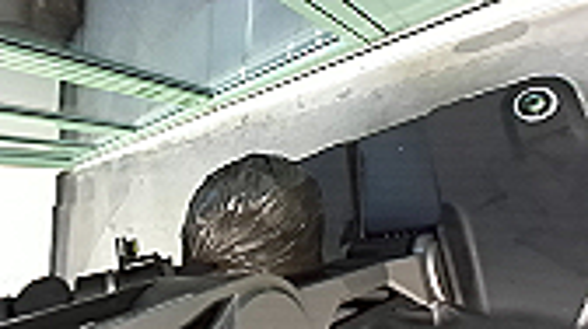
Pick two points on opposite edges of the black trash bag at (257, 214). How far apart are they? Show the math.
Real size: about 21.7 cm
Endpoints: (191, 210), (324, 218)
Apparent size = sqrt((324 - 191)^2 + (218 - 210)^2) = 133 px
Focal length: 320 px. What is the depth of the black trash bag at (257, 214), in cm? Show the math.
Depth = focal length * real size / apparent size = 320 * 21.7 / 133 = 52.2 cm
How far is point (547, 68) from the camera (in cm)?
70.7
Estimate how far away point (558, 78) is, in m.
0.507
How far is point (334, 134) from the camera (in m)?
1.127
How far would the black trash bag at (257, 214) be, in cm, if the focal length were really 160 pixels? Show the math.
Depth = focal length * real size / apparent size = 160 * 21.7 / 133 = 26.1 cm
